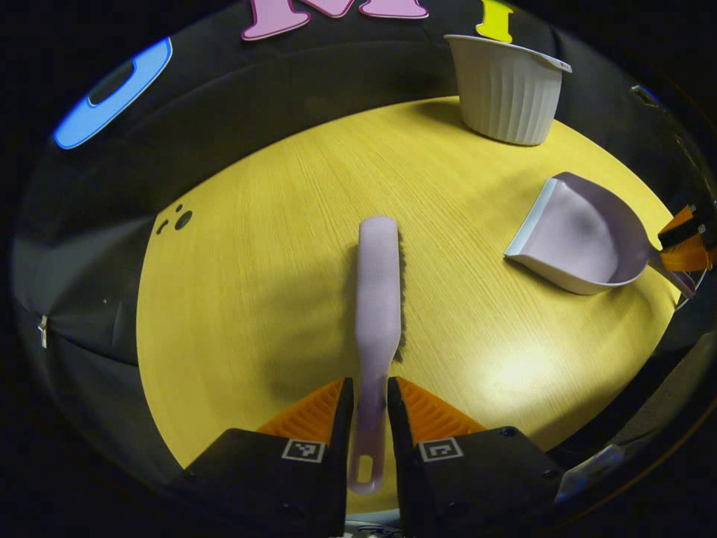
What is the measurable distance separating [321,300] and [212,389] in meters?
0.192

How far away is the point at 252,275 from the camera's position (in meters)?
0.276

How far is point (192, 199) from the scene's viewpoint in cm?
41.4

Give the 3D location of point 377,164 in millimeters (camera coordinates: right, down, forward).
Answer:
(28, -179, 326)

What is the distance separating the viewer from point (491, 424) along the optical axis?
145mm

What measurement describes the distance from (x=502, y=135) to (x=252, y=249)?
463 mm

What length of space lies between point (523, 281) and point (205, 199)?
1.801 feet

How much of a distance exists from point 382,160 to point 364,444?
38.5 cm

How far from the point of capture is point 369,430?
12.3cm

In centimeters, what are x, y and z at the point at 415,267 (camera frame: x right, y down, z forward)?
(5.7, -0.1, 23.4)

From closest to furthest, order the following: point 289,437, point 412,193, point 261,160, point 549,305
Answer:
point 289,437
point 549,305
point 412,193
point 261,160

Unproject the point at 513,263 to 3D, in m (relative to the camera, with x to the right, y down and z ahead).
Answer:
(0.161, -0.007, 0.211)

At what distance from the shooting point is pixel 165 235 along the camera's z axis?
1.258 ft

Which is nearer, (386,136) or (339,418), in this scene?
(339,418)

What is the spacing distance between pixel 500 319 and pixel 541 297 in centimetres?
5.5

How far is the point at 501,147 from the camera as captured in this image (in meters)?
0.302

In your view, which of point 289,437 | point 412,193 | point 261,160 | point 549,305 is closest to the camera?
point 289,437

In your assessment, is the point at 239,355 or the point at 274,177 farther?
the point at 274,177

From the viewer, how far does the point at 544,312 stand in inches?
7.06

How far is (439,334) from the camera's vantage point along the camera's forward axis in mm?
198

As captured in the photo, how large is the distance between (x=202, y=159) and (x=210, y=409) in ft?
1.587

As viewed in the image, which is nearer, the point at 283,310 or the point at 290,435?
the point at 290,435

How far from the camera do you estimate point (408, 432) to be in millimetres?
78
